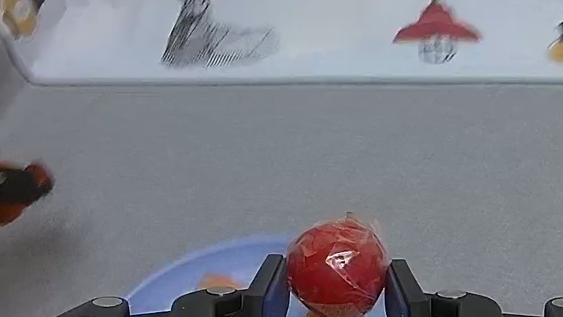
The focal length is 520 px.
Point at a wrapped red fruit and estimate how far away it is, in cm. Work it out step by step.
Pixel: (337, 265)
Edge pixels: (304, 231), (373, 306)
Size in pixels = √((373 − 304)² + (306 − 231)²) = 102 px
Actual size ≈ 2.7 cm
Distance = focal length × actual size / size in pixels = 520 × 2.7 / 102 = 13.8 cm
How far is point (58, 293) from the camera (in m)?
0.301
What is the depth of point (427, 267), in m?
0.299
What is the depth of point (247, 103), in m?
0.440
